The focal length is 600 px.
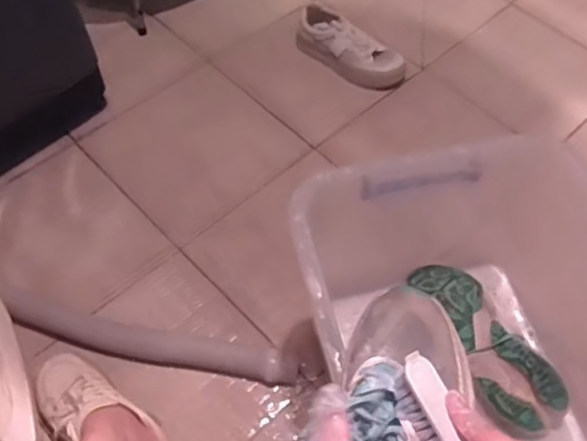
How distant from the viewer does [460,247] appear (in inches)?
34.41

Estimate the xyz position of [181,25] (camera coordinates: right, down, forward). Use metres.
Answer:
(-0.230, -0.405, 1.269)

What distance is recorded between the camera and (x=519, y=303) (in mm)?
836

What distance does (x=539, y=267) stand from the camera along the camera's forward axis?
0.830 m

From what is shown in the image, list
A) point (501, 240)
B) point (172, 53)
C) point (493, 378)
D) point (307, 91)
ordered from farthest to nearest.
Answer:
point (172, 53)
point (307, 91)
point (501, 240)
point (493, 378)

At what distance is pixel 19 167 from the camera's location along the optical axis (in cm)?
100.9

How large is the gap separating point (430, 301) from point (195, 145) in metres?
0.669

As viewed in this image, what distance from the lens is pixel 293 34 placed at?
1.197m

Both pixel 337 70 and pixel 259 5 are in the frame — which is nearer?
pixel 337 70

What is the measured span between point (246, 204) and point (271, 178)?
6.4 centimetres

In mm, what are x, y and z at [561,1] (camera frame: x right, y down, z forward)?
(571, -467, 1263)

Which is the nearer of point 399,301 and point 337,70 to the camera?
point 399,301

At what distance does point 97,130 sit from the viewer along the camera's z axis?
1.087 meters

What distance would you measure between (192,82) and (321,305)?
71.2 cm

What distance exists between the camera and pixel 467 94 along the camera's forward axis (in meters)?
1.115

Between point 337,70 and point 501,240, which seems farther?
point 337,70

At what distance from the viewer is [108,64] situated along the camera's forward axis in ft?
3.968

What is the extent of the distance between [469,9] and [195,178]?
73.0 cm

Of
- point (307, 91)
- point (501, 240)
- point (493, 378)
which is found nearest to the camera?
point (493, 378)

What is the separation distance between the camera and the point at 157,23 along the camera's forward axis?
125.4 centimetres

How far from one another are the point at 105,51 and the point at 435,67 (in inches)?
25.45

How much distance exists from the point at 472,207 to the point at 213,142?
1.526 feet

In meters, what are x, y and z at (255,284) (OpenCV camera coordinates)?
(-0.057, 0.100, 0.931)
